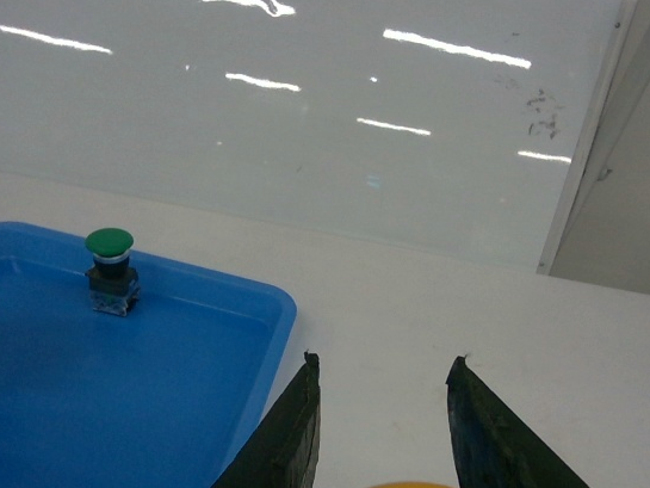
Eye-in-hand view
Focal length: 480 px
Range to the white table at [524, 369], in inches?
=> 19.1 in.
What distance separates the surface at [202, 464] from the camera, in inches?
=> 13.3 in.
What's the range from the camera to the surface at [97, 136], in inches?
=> 25.4 in.
